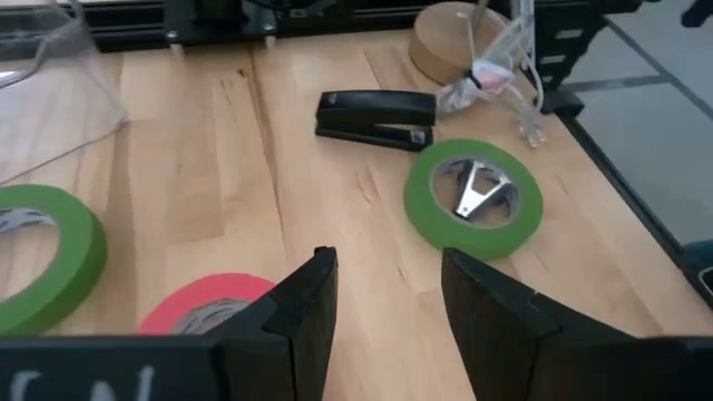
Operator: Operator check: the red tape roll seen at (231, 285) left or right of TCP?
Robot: Left
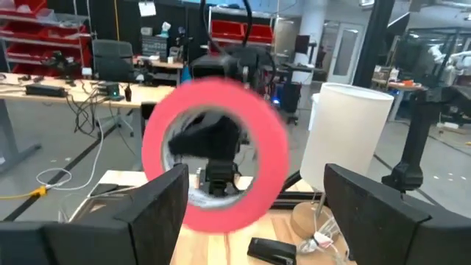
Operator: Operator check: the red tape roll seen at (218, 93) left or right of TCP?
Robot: Left
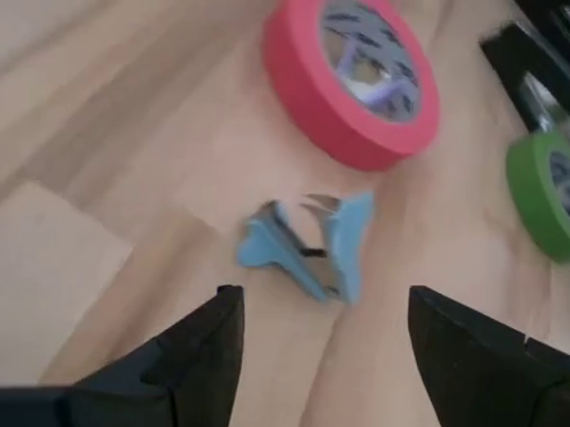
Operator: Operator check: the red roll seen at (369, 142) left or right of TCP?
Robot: Right
